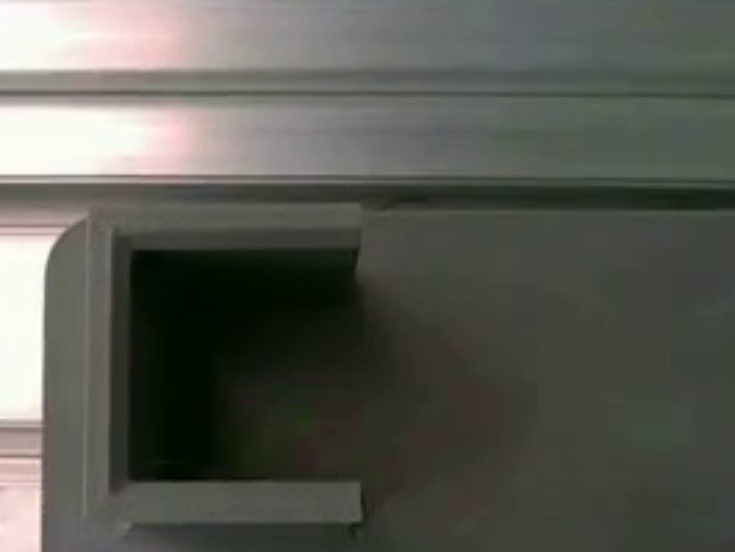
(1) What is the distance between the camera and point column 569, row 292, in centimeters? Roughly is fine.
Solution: Roughly 17 centimeters from the viewpoint.
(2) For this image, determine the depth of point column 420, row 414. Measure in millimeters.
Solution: Close to 170 millimeters.
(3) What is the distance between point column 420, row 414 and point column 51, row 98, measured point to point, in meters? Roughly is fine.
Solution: Looks like 0.08 meters.
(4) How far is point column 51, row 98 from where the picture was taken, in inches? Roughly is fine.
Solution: Somewhere near 7 inches.
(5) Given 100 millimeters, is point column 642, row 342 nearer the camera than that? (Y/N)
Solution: N
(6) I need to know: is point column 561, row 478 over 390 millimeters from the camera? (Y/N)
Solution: N
